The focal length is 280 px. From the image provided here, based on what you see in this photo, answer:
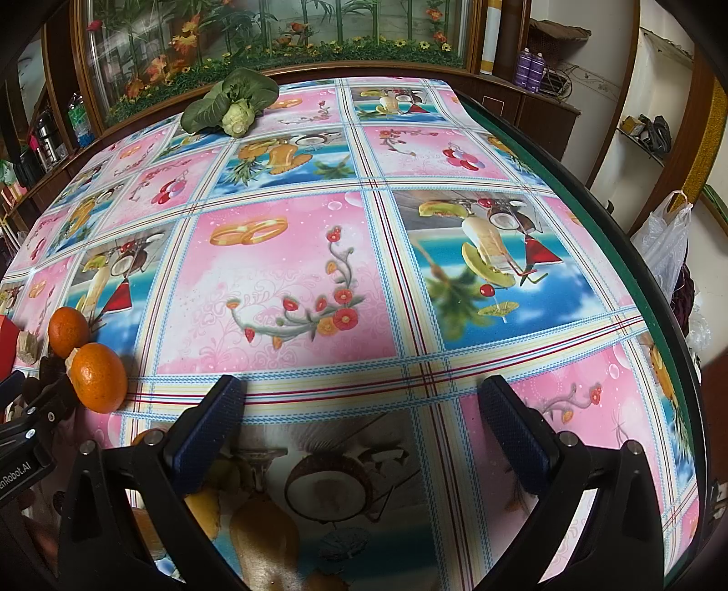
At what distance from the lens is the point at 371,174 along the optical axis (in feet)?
0.694

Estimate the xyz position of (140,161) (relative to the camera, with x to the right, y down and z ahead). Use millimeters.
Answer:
(-334, -211, 286)

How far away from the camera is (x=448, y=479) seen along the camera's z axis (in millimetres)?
90

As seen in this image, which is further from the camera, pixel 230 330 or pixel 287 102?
pixel 287 102

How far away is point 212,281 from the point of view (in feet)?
0.483

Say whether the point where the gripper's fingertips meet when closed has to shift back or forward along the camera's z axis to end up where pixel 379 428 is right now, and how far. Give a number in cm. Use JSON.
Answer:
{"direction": "back", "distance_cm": 2.5}

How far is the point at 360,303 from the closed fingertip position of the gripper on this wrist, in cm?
3.6

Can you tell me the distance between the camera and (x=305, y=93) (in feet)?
1.126

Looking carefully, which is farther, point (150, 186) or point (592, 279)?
point (150, 186)

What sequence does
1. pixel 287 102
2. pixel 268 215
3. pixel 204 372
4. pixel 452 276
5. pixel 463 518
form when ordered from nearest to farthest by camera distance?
pixel 463 518, pixel 204 372, pixel 452 276, pixel 268 215, pixel 287 102

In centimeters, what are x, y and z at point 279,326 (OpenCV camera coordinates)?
(-3.9, 1.3, 13.1)

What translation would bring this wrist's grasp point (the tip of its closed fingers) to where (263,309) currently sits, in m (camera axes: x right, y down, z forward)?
(-0.050, -0.031, 0.007)

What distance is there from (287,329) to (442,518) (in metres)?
0.109

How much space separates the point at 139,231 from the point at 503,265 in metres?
0.281

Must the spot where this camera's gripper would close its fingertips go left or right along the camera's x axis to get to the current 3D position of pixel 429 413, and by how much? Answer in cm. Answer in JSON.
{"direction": "right", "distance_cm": 2.7}

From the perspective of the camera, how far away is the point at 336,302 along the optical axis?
139 mm

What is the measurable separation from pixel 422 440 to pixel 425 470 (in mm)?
13

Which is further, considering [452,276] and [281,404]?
[452,276]

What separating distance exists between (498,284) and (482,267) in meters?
0.015

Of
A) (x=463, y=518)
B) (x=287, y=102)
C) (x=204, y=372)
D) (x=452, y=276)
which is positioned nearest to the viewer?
(x=463, y=518)

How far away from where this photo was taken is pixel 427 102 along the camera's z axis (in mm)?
343

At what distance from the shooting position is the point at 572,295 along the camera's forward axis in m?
0.143

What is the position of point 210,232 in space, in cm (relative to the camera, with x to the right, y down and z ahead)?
(-10.5, -4.7, 17.1)

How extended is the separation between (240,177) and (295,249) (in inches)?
4.59

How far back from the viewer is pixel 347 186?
200 millimetres

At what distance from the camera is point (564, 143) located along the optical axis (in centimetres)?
101.2

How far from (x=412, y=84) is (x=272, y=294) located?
17.28 inches
